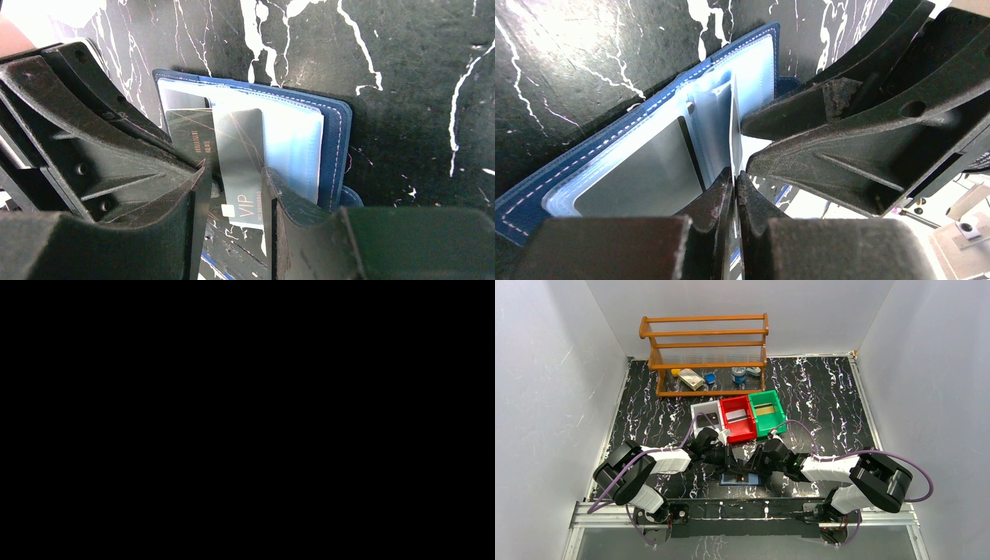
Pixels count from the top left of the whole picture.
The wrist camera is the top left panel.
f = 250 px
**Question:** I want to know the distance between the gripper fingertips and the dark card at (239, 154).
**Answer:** 1.1 cm.

